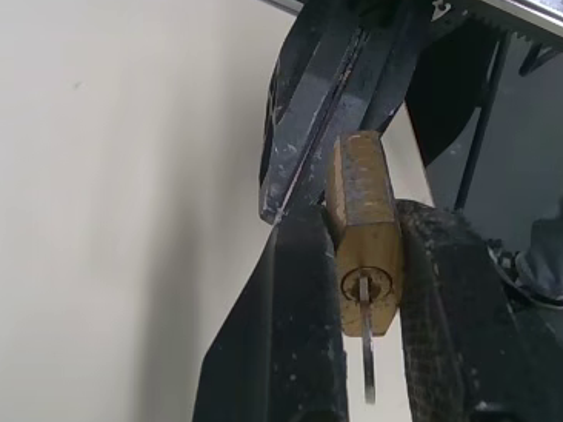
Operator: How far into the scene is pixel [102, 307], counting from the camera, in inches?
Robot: about 9.4 inches
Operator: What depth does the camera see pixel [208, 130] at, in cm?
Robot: about 33.0 centimeters
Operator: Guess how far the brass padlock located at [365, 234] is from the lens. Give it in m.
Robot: about 0.088 meters
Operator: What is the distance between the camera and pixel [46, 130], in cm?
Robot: about 30.6 centimeters
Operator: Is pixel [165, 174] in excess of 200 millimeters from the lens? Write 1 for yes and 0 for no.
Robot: 1
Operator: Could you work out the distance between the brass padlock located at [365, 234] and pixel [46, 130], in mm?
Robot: about 258 millimeters
